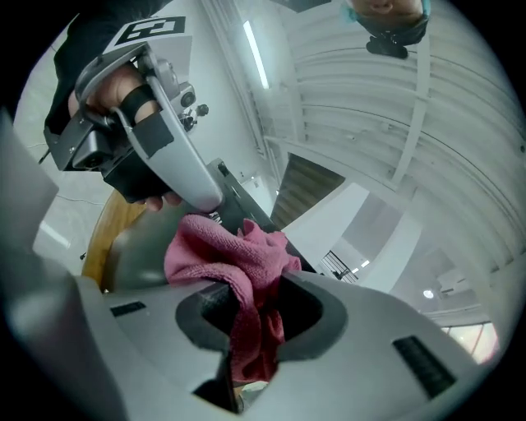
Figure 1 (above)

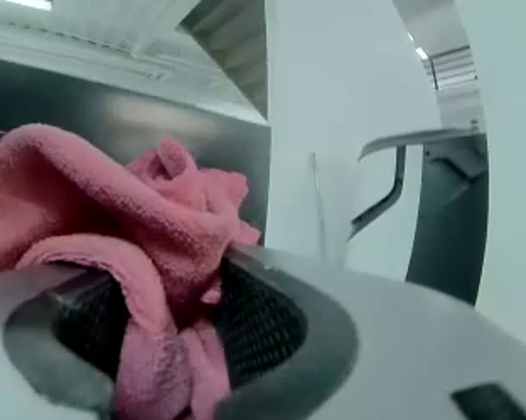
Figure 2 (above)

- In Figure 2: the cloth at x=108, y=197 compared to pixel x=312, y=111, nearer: The cloth at x=108, y=197
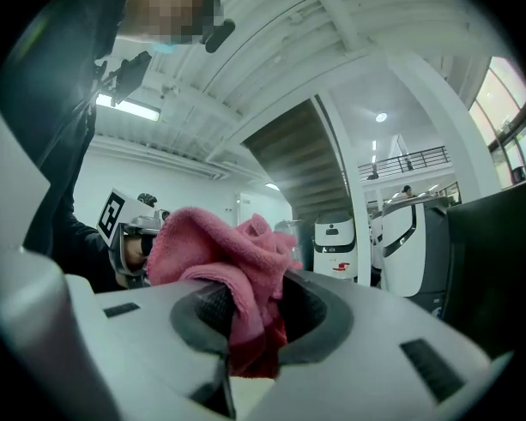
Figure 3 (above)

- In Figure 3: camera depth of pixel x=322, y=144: 5.9 feet
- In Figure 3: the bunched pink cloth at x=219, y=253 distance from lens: 0.3 feet
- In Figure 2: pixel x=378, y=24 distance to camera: 7.1 feet
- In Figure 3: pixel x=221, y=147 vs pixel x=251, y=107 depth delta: 1.6 feet
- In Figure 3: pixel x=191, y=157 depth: 8.3 feet
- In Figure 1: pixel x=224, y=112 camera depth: 8.4 feet
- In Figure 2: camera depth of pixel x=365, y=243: 4.1 feet
